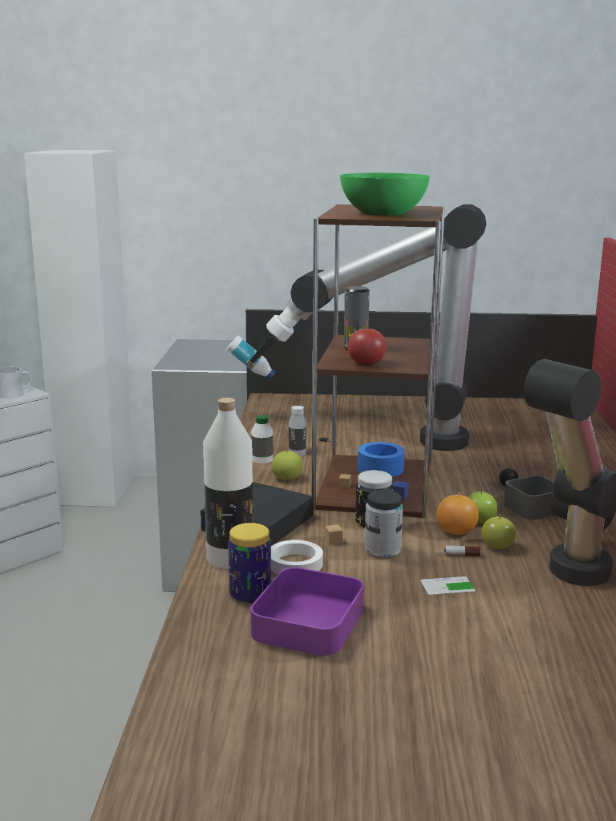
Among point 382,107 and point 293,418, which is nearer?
point 293,418

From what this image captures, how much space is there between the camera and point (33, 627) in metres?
3.039

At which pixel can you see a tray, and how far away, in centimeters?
[309, 608], 152.2 centimeters

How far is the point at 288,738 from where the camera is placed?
47.57 inches

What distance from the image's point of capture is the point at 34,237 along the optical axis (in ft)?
11.877

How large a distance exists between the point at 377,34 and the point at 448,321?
2048 millimetres

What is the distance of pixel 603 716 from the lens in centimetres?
125.6

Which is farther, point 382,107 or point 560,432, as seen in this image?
point 382,107

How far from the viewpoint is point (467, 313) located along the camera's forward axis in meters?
2.173

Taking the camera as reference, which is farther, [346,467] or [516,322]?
[516,322]

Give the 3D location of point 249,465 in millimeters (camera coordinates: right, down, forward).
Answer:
(-105, 99, 1624)

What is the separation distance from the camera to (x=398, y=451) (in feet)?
6.812

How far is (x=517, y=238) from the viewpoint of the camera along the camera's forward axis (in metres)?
3.994

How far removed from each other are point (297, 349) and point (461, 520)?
40.96 inches

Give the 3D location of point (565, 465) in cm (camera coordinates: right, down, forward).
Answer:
(44.3, 9.4, 155.1)

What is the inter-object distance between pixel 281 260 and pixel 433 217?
2306 millimetres

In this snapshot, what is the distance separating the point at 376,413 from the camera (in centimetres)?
253.4

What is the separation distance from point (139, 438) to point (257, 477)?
7.489 ft
